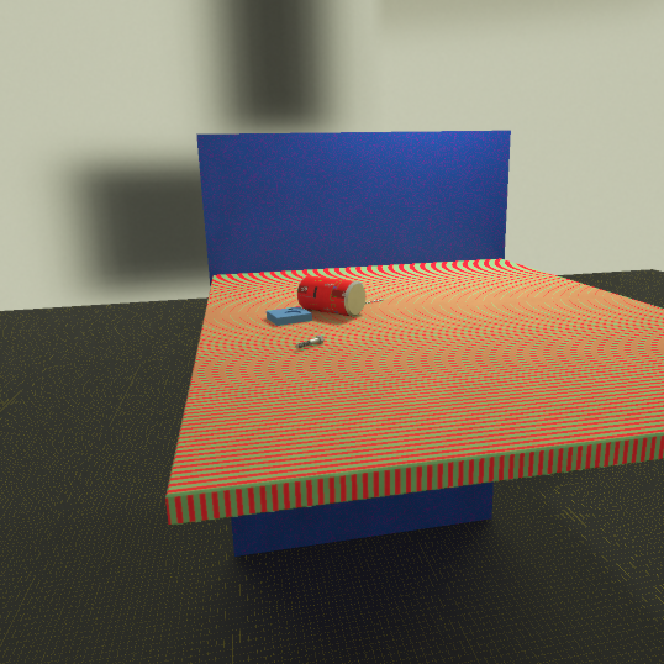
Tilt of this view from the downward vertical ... 74 deg
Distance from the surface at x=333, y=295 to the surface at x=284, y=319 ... 4 inches
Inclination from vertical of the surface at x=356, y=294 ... 1 deg
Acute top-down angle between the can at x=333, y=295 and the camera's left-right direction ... 38 deg
